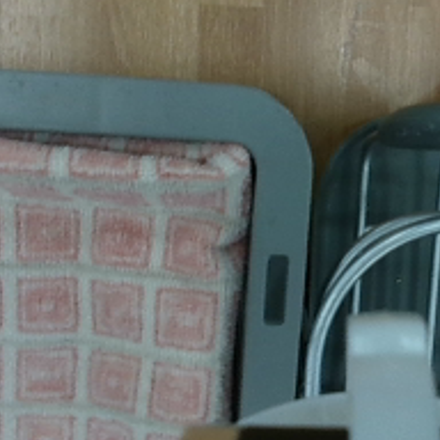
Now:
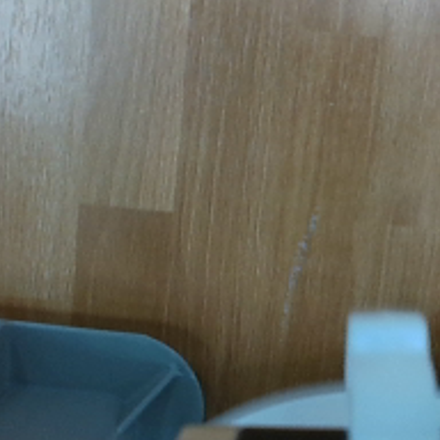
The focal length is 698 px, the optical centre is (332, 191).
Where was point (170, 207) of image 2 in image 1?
[260, 4]
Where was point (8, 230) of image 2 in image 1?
[150, 27]
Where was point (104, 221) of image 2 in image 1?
[216, 16]
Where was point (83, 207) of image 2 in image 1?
[201, 7]
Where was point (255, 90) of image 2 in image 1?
out of view
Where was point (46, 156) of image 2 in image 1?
out of view
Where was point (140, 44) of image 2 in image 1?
out of view
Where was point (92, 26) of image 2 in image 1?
out of view
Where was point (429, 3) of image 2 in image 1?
out of view
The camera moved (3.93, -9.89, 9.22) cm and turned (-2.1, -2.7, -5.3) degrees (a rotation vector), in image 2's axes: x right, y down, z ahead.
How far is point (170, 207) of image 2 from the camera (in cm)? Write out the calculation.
In image 1: (260, 4)
Lens distortion: small
Without the rotation = (260, 4) rotated by (2.1, 2.7, 5.3) degrees = (311, -27)
Disparity in y = -27 − 207 = -234 px
Pixels from centre = -27 − 191 = -218 px
Depth = (focal length × move down − pixels from centre × move ahead) / disparity = (698 × (-9.89) − (-218) × 9.22) / (-234) = (-6903.22 − (-2009.96)) / (-234) = -4893.26 / (-234) = 20.9 cm
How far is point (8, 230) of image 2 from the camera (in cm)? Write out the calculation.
In image 1: (150, 27)
Lens distortion: small
Without the rotation = (150, 27) rotated by (2.1, 2.7, 5.3) degrees = (200, -13)
Disparity in y = -13 − 230 = -243 px
Pixels from centre = -13 − 191 = -204 px
Depth = (focal length × move down − pixels from centre × move ahead) / disparity = (698 × (-9.89) − (-204) × 9.22) / (-243) = (-6903.22 − (-1880.88)) / (-243) = -5022.34 / (-243) = 20.7 cm
